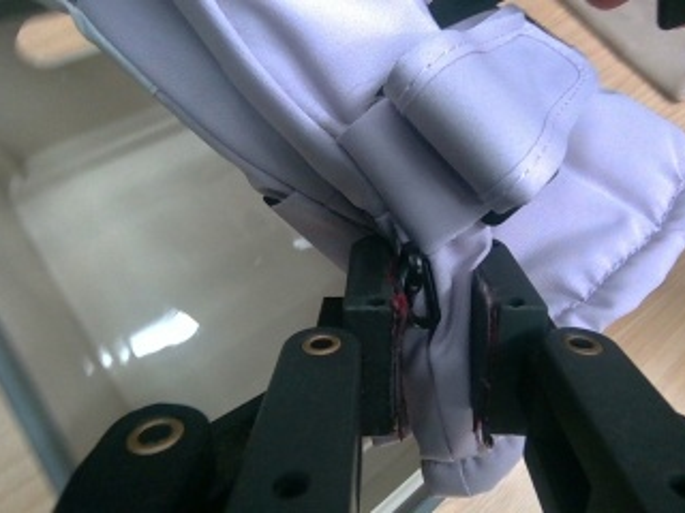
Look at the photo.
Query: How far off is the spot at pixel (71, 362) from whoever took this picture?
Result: 8.8 inches
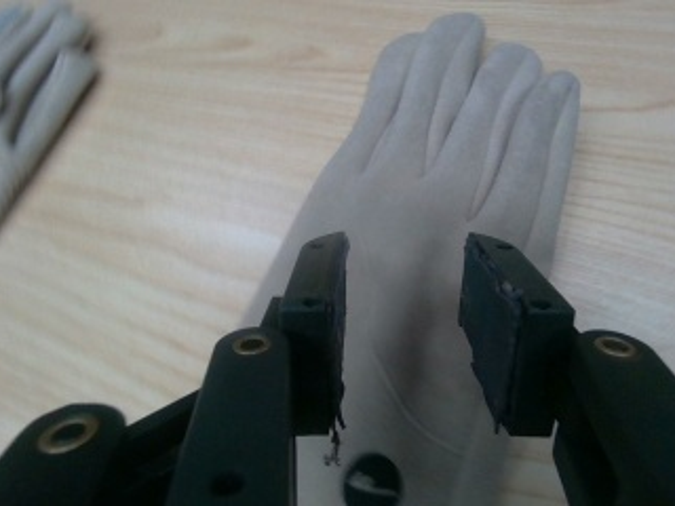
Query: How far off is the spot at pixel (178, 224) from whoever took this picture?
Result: 6.9 inches
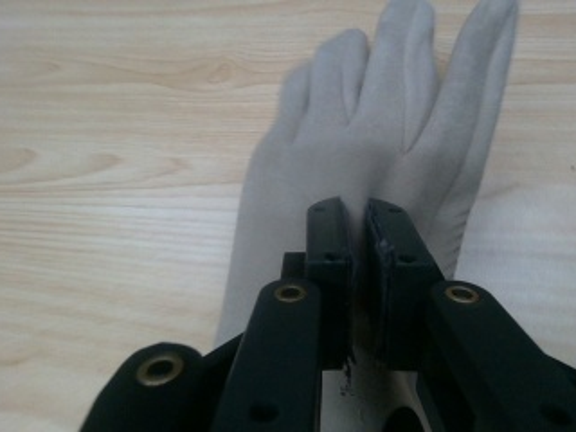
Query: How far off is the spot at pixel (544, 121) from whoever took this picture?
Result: 6.4 inches
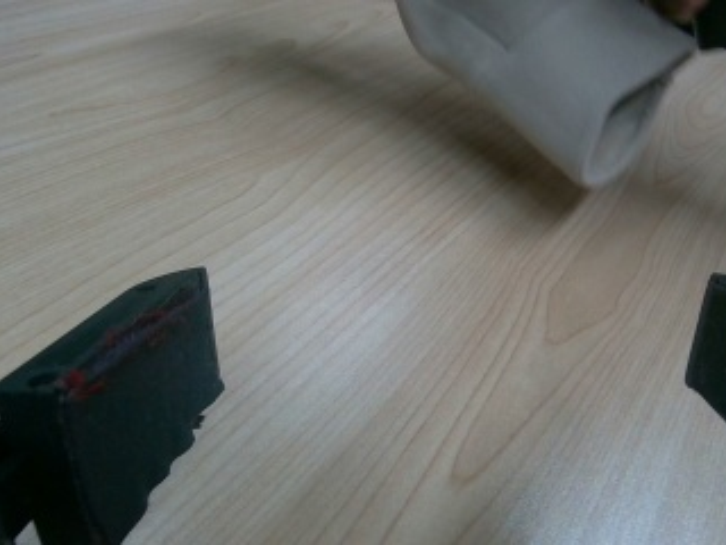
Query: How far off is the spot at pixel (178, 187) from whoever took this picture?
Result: 7.8 inches
